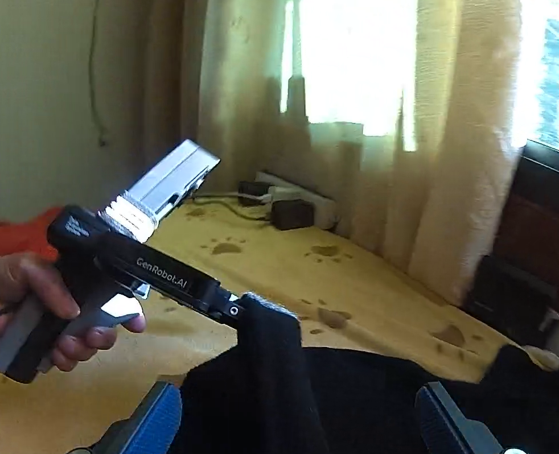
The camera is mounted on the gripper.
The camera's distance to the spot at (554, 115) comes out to 27.9 cm.
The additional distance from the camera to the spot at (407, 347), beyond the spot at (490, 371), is 5.6 cm.
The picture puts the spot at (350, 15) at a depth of 46.2 cm.
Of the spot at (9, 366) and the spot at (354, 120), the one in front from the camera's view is the spot at (9, 366).
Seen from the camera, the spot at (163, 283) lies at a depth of 18.3 cm.
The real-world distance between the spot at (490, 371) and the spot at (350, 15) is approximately 50.9 cm.
